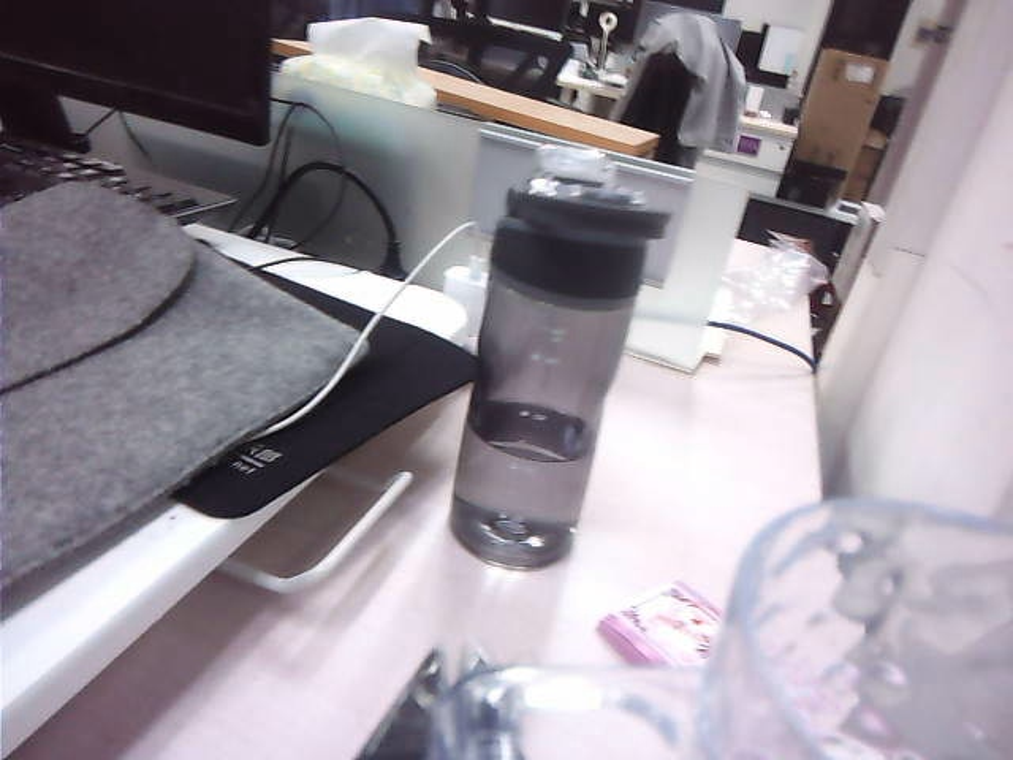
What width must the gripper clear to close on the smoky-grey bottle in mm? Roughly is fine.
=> About 64 mm.
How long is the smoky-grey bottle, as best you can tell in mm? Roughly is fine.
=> About 207 mm.
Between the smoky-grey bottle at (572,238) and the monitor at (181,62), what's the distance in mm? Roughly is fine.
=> About 328 mm.
